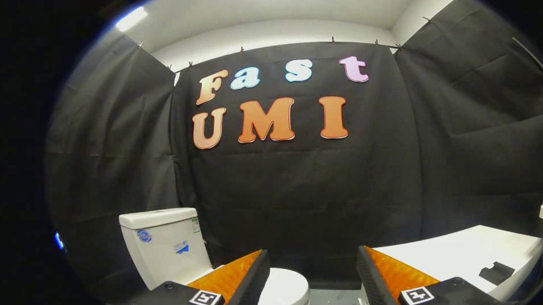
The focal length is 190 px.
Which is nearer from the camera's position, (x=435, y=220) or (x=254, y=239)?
(x=435, y=220)

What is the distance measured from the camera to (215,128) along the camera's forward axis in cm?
143.3

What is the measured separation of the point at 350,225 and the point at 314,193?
32.8 centimetres

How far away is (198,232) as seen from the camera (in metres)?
0.746

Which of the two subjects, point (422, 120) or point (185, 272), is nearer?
point (185, 272)

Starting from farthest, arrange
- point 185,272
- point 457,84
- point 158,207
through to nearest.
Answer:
point 158,207 > point 457,84 > point 185,272

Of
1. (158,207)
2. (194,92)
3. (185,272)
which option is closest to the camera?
(185,272)

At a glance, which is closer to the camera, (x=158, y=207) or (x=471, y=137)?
(x=471, y=137)

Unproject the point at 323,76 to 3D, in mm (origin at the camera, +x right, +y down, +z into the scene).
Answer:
(337, -651, 1231)

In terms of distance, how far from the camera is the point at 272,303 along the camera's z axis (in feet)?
1.061

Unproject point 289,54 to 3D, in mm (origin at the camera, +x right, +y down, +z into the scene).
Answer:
(91, -941, 1361)

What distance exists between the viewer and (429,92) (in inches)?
33.50

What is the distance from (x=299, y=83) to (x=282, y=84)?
12.3 centimetres

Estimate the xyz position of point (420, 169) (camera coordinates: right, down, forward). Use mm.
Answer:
(906, 94, 880)

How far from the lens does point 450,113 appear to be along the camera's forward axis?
0.726 m

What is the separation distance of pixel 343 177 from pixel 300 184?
0.902 feet

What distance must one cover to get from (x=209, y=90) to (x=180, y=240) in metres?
1.388

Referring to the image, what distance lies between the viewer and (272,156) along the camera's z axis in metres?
1.234

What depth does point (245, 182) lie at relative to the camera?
1270 mm

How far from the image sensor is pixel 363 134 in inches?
42.25

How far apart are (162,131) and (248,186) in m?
1.027

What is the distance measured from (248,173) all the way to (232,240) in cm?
59.2

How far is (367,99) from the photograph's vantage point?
110.4 centimetres
